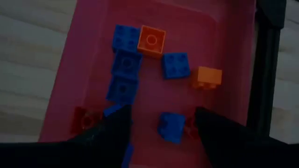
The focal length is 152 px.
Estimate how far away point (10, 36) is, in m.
0.193
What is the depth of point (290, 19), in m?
0.256
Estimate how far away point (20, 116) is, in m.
0.183
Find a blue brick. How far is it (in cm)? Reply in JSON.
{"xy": [170, 127], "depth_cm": 17.6}
